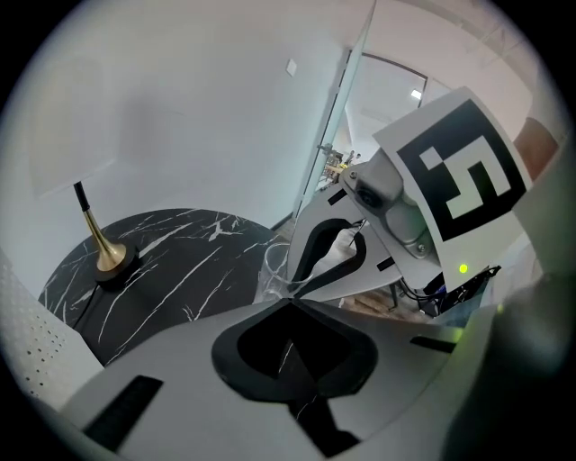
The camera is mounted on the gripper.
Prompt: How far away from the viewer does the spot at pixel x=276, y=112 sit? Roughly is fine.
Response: I'd say 25 inches.

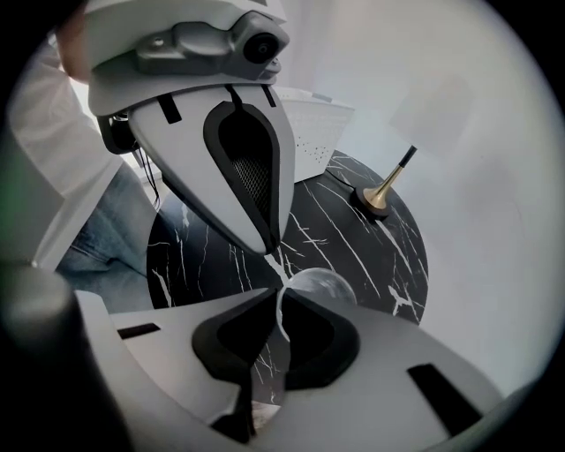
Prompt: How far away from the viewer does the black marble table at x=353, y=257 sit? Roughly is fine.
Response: I'd say 11 inches.

